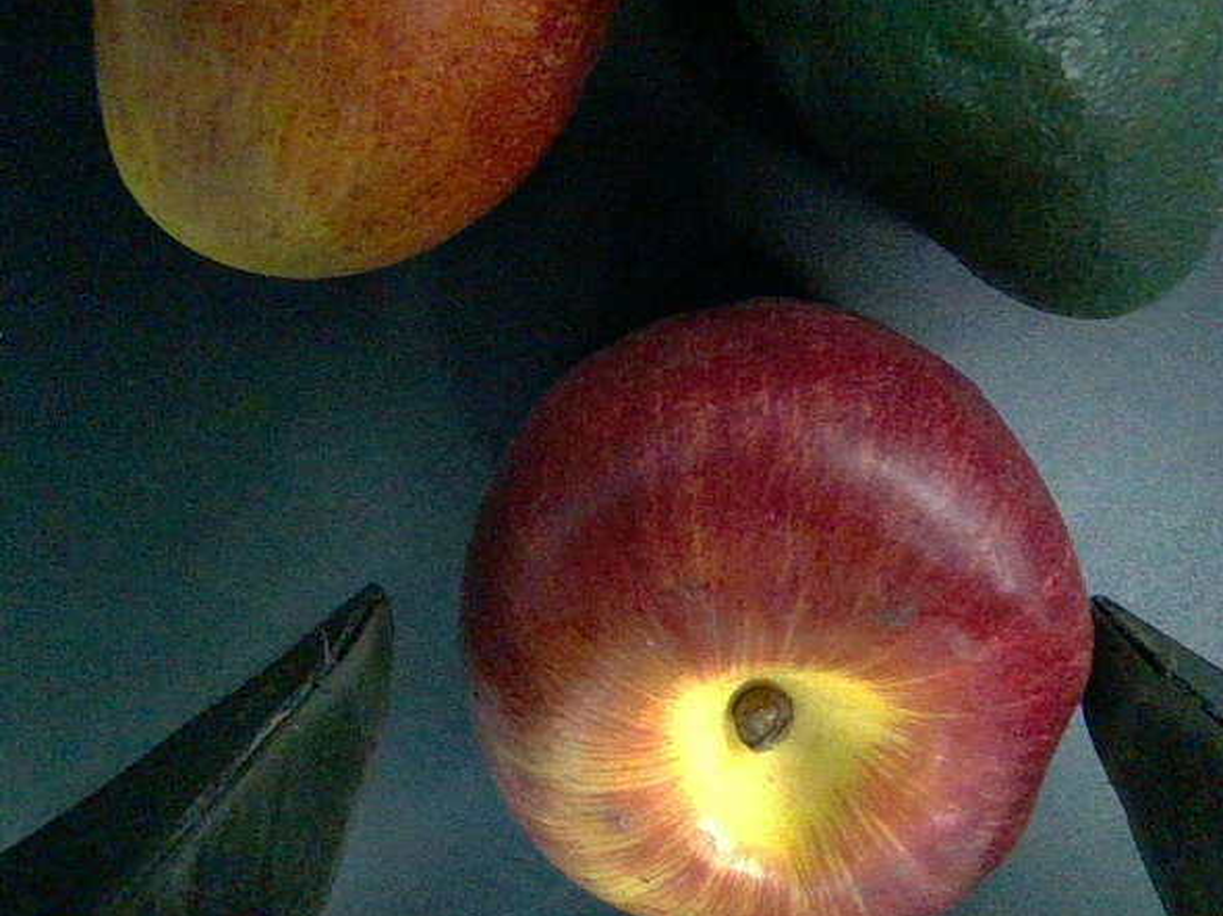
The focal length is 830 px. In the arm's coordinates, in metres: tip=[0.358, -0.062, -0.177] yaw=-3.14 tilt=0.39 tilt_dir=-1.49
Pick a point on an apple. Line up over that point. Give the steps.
Apple: pixel (778, 602)
Where the gripper would land: (728, 622)
Error right in the image: about 0.004 m
Error up in the image: about 0.010 m
Image right, in the arm's axes = (cos(yaw), sin(yaw)) = (cos(-3.14), sin(-3.14)) = (-1.000, -0.002)
Image up, in the arm's axes = (-sin(yaw), cos(yaw)) = (0.002, -1.000)
Move = error right * image right + error up * image up = 0.004 * (-1.000, -0.002) + 0.010 * (0.002, -1.000) = (-0.004, -0.010) m
New position = tip + move = (0.358, -0.062) + (-0.004, -0.010) = (0.354, -0.072) m
Distance to move = sqrt((-0.004)^2 + (-0.010)^2) = 0.011 m
Lined up before moving (within 0.02 m)? 0.011 < 0.02, so yes
